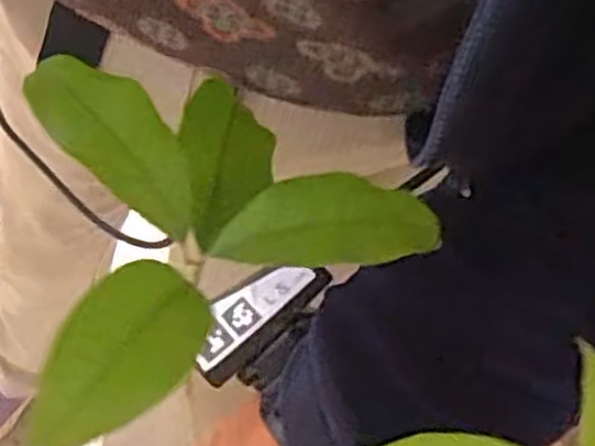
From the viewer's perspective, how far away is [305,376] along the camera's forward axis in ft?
1.039

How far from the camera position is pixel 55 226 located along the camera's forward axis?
0.666 metres

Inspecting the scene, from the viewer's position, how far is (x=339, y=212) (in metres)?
0.243

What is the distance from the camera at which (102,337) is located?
194 millimetres

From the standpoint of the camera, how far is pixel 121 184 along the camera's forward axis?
0.233 metres

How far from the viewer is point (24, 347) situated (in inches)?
34.56

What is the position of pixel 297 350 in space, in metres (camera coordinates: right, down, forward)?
(-0.002, 0.053, 0.329)

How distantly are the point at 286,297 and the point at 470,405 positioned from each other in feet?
0.270

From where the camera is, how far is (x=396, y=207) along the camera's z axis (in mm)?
250

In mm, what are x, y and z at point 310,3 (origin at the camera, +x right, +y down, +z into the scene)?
(2, -56, 206)

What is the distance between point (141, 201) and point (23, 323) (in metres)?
0.668

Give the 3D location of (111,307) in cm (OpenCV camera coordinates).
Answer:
(-4.9, 2.3, 20.1)

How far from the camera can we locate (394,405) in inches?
11.89

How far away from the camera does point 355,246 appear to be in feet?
0.797
